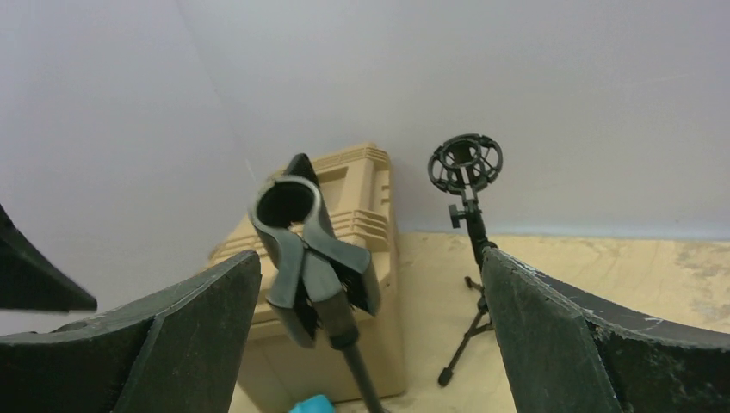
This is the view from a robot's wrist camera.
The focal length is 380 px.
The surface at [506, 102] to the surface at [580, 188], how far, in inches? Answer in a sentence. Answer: The Euclidean distance from the surface at [506, 102] to the surface at [580, 188] measures 7.5 inches.
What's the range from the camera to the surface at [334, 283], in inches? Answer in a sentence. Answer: The distance between the lens and the surface at [334, 283] is 6.9 inches.
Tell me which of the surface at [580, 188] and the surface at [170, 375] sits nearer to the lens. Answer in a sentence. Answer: Between the surface at [580, 188] and the surface at [170, 375], the one more in the foreground is the surface at [170, 375].
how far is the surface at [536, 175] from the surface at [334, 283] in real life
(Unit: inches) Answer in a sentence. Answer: The straight-line distance between the surface at [334, 283] and the surface at [536, 175] is 22.3 inches.
